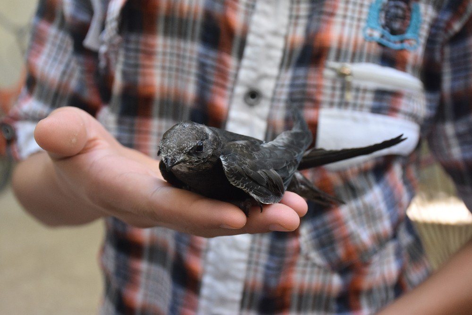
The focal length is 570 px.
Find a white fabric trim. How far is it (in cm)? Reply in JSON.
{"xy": [363, 133], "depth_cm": 45.2}
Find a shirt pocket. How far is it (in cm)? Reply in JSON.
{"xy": [361, 173], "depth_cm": 47.2}
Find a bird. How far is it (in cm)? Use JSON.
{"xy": [248, 162], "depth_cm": 37.5}
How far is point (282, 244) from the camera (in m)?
0.470
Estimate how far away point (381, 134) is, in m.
0.452
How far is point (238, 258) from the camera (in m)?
0.462
